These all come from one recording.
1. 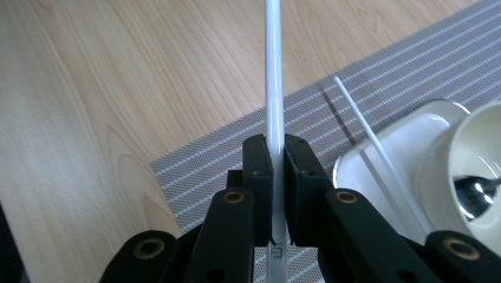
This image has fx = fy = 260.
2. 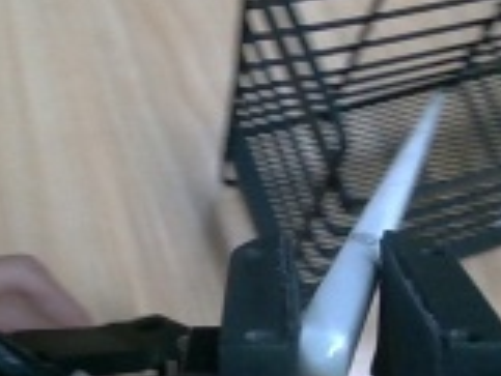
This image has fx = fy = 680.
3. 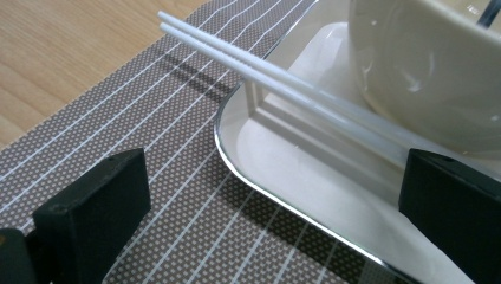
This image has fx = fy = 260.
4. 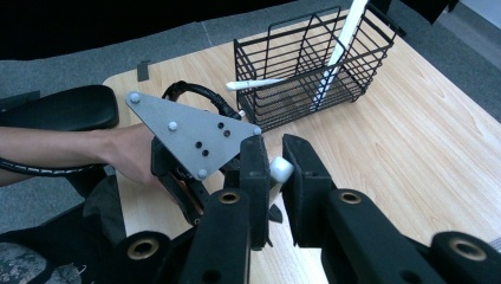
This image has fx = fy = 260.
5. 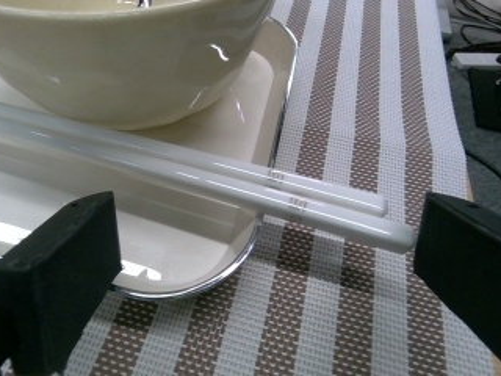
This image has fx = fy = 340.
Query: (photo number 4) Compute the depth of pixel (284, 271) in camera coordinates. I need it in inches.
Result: Depth: 12.3 in.
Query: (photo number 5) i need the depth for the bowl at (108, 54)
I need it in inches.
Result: 3.4 in or so.
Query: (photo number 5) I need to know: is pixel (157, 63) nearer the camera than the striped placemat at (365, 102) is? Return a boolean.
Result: True
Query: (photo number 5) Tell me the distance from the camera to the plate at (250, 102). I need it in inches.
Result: I'd estimate 6.3 in.
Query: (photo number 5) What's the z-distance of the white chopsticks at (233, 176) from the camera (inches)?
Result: I'd estimate 4.4 in.
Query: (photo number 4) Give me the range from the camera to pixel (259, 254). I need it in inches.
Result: Somewhere near 12.7 in.
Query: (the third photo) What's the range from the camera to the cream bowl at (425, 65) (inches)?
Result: I'd say 3.0 in.
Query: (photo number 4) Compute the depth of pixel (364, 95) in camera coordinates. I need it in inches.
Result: 17.9 in or so.
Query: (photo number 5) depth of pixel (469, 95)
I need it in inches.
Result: It's roughly 45.1 in from the lens.
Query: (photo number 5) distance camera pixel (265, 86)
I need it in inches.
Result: That's 6.6 in.
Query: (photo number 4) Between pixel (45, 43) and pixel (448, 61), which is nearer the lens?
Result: Pixel (45, 43) is closest.
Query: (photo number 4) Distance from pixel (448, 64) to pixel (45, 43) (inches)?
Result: Just about 78.7 in.
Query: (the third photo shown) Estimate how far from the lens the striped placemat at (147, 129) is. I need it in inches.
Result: Looks like 4.8 in.
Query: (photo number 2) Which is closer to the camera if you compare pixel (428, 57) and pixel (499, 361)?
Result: Pixel (499, 361).
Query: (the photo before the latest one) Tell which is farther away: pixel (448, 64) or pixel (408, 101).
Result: Pixel (448, 64) is farther.
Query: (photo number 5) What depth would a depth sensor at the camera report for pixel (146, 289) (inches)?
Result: About 4.1 in.
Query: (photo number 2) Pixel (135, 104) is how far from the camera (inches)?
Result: It's roughly 12.7 in from the lens.
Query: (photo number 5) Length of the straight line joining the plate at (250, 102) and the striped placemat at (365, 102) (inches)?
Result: 2.3 in or so.
